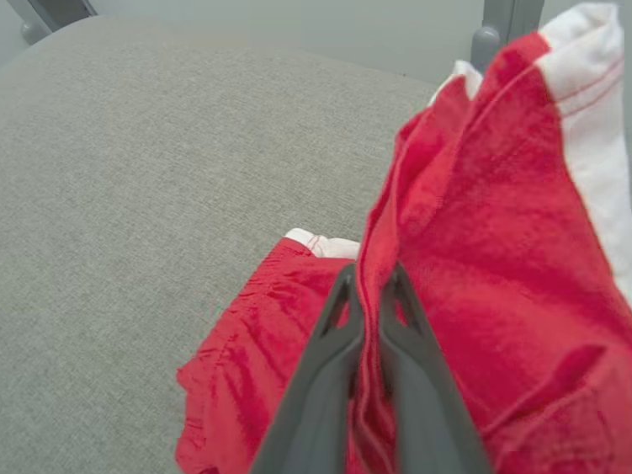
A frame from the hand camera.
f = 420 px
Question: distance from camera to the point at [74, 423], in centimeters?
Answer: Approximately 22.9 centimeters

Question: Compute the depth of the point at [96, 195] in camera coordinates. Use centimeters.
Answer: Approximately 31.8 centimeters

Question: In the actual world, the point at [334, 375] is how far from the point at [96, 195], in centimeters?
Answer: Approximately 30.0 centimeters

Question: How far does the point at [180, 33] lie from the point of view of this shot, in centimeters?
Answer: Approximately 44.5 centimeters

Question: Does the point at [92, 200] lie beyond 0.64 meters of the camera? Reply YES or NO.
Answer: NO

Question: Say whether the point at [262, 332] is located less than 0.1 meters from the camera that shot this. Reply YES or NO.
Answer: NO

